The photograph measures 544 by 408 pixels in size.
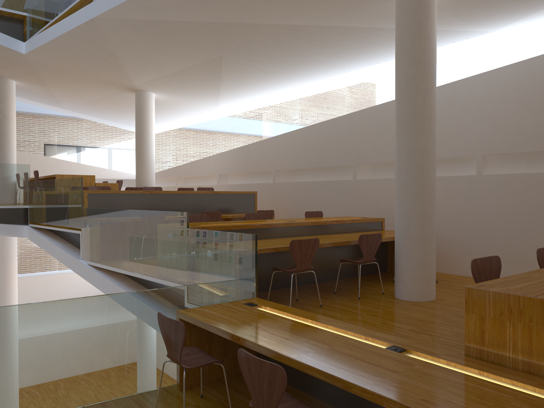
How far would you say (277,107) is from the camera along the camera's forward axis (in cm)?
982

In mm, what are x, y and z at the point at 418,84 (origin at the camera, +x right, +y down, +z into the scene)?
(1522, -1236, 4883)

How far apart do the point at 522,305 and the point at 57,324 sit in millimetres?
2853

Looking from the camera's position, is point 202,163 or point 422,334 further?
point 202,163

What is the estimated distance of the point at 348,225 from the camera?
6402 mm

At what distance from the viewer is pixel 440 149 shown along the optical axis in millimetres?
6744

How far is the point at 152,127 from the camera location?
34.8ft

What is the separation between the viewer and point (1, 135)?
1083cm

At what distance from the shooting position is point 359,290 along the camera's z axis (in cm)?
504

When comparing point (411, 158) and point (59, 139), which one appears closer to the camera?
point (411, 158)

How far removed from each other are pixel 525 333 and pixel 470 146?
452 centimetres

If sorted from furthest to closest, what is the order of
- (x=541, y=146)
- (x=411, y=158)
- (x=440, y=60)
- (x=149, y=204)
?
(x=149, y=204)
(x=440, y=60)
(x=541, y=146)
(x=411, y=158)

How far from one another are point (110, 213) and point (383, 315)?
3.78 m

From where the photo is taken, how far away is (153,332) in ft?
11.7

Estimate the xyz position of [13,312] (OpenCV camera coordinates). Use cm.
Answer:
(-168, 70, 305)

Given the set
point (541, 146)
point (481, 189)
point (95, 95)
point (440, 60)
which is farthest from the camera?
point (95, 95)

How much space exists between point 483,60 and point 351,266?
3310 mm

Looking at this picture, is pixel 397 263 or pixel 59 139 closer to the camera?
pixel 397 263

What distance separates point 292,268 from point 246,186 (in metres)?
5.86

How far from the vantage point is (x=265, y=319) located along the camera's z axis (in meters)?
3.33

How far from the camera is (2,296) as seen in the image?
1089cm

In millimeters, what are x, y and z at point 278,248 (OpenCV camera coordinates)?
(60, 442, 4643)

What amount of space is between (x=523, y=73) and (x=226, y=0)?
12.3 ft
